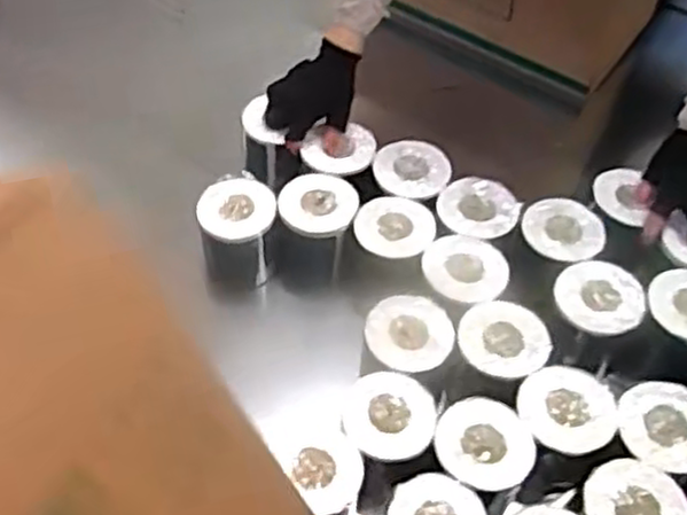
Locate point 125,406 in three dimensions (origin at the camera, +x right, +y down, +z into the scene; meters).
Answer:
(-0.125, 0.086, 0.464)

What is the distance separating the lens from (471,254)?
0.955 m

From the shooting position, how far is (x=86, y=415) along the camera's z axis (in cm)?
44.1

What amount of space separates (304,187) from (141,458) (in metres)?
0.584

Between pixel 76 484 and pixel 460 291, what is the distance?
0.564m

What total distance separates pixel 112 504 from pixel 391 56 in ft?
3.295

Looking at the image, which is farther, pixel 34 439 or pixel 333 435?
pixel 333 435

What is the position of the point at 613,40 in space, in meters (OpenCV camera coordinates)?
(0.356, -0.289, 1.177)

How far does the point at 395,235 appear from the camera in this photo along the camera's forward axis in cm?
97.4

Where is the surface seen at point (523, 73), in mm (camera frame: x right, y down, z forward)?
(262, -271, 1285)

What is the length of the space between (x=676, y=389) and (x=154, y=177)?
76.6cm

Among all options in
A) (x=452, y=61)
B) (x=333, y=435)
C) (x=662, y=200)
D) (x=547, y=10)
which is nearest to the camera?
(x=333, y=435)

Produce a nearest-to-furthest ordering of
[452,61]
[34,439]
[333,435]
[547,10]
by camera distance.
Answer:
[34,439] → [333,435] → [547,10] → [452,61]

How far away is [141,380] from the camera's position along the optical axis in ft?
1.556

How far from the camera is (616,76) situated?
132.1cm

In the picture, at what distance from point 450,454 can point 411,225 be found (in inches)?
11.14

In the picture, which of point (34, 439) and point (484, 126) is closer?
point (34, 439)

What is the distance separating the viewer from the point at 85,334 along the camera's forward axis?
1.427 feet

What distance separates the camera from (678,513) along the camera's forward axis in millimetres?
788

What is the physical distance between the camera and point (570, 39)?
119.9 centimetres

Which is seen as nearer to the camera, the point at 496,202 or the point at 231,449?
the point at 231,449

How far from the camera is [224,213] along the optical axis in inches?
38.80

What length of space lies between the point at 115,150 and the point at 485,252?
615 mm
